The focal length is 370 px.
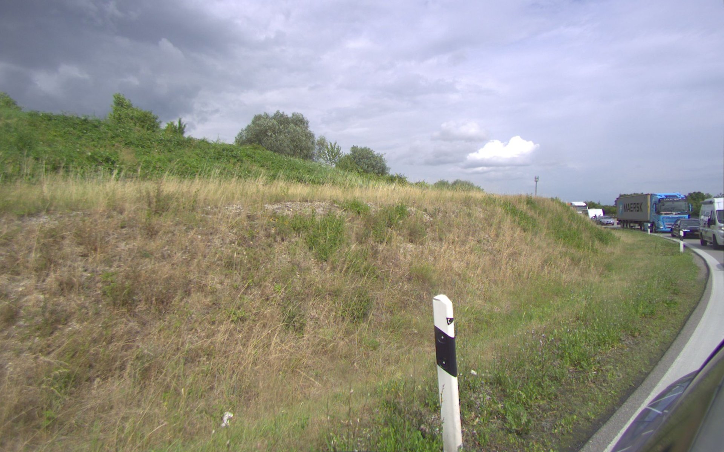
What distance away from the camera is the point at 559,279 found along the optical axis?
10.8 m

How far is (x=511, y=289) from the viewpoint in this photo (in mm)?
9154

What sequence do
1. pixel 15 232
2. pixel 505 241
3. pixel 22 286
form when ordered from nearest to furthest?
pixel 22 286, pixel 15 232, pixel 505 241

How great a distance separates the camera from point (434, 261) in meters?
8.78

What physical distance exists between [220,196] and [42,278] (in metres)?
3.56

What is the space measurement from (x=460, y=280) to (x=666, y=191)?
40935mm

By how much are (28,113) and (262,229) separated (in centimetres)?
1709

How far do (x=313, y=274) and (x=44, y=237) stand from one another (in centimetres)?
373

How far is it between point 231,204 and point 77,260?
2995 millimetres

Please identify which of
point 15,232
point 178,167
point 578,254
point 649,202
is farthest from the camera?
point 649,202

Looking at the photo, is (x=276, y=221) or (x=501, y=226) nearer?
(x=276, y=221)

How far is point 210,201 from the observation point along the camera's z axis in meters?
7.55

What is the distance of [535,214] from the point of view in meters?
19.6

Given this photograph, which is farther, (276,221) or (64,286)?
(276,221)

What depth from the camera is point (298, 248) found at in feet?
22.7

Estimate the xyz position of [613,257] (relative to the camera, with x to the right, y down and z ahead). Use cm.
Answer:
(1056, 140, 1541)

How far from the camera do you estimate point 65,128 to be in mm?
16839

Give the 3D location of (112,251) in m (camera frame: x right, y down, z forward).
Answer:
(-3.48, 0.41, 5.32)

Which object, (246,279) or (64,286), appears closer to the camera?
(64,286)

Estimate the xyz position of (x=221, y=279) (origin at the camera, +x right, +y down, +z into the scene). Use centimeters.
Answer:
(-206, 84, 565)

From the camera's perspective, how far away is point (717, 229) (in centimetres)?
1947

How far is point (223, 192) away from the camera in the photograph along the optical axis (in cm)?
863

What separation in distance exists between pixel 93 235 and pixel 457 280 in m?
6.86
